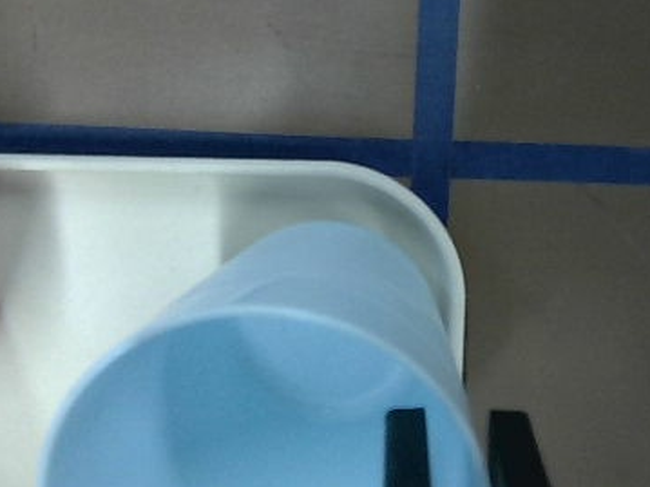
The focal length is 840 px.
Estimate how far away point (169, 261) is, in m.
0.218
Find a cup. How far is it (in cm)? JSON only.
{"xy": [236, 419], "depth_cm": 19.8}
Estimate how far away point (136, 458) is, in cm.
16.4
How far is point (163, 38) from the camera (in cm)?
20.6
